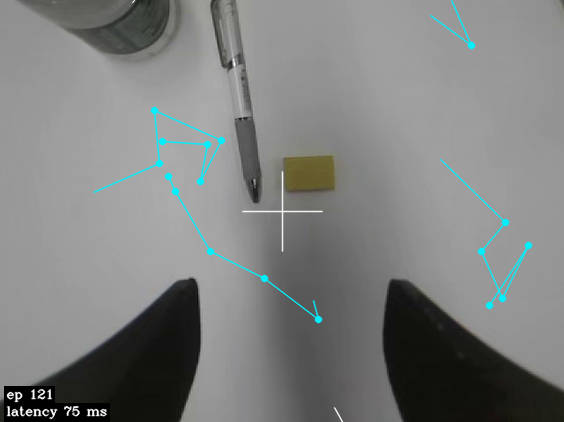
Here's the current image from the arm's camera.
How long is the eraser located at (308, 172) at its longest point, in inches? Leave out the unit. 1.3
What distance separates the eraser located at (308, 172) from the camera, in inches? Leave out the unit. 10.8
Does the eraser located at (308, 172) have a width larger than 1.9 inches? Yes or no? no
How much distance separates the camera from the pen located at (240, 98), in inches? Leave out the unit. 10.7
